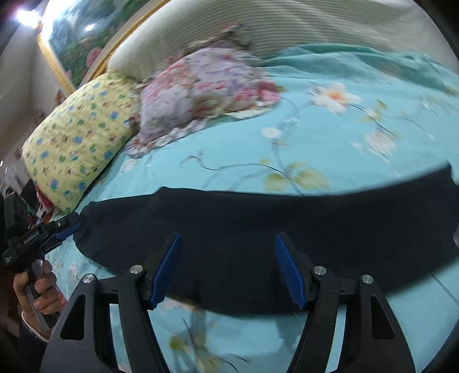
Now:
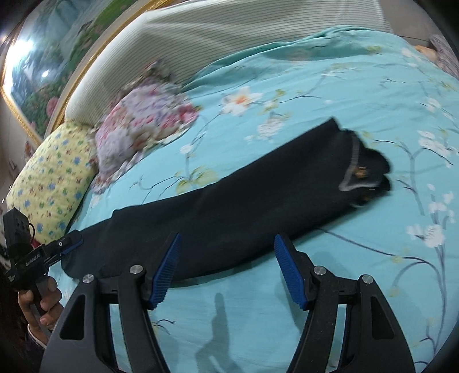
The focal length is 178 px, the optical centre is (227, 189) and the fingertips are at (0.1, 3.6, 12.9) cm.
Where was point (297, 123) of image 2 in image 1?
[411, 151]
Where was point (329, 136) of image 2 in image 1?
[442, 183]
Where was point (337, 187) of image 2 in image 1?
[451, 238]
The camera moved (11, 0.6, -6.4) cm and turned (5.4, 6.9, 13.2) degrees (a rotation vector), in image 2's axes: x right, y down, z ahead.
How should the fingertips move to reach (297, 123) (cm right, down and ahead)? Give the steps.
Match in image 1: (411, 151)
Lens distortion: too large to triangulate
Depth by eye ≈ 24.2 cm
Right of the camera ≈ 10.7 cm
Down from the camera ≈ -10.1 cm
Offset = (right, down, depth) − fingertips = (10.7, -10.1, 24.2) − (0.1, 3.6, 12.9) = (10.6, -13.7, 11.3) cm
Would the fingertips close on that exact spot? no
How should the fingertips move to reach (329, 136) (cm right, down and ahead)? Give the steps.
Match in image 1: (442, 183)
Lens distortion: too large to triangulate
Depth by eye ≈ 16.5 cm
Right of the camera ≈ 11.1 cm
Down from the camera ≈ -5.9 cm
Offset = (right, down, depth) − fingertips = (11.1, -5.9, 16.5) − (0.1, 3.6, 12.9) = (11.0, -9.5, 3.6) cm
Would the fingertips close on that exact spot? no
